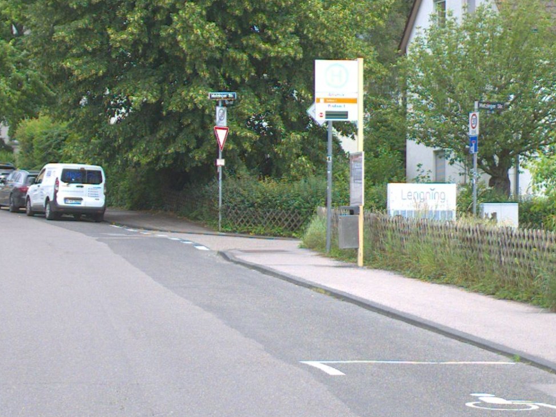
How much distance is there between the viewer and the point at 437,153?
7357 centimetres

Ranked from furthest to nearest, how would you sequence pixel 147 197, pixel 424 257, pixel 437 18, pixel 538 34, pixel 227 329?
pixel 437 18, pixel 147 197, pixel 538 34, pixel 424 257, pixel 227 329

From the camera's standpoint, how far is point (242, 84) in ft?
199

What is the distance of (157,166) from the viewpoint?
63.0 metres

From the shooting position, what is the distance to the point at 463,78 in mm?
59716

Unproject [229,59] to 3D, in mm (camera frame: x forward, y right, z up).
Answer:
(60774, -1486, 4594)

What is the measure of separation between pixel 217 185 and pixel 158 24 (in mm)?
5687

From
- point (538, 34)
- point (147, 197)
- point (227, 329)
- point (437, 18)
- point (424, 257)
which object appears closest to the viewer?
point (227, 329)

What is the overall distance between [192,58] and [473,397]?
47.7 metres

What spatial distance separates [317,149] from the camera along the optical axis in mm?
60827

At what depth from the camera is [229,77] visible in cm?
6064

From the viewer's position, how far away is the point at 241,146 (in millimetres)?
59454

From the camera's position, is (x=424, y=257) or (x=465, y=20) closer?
(x=424, y=257)

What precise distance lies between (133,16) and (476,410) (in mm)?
49568

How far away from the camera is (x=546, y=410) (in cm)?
1357

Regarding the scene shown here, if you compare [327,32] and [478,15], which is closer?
[327,32]

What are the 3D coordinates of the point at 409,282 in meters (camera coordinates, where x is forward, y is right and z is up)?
(28.86, 1.93, -1.07)

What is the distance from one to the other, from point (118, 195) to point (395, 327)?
135 feet

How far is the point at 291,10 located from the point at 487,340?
4282 cm

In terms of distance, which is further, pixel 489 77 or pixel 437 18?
pixel 437 18

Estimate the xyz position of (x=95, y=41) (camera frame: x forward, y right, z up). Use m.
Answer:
(61.61, -5.70, 5.20)

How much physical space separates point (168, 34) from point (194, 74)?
1.95 meters

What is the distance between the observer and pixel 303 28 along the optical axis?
2405 inches
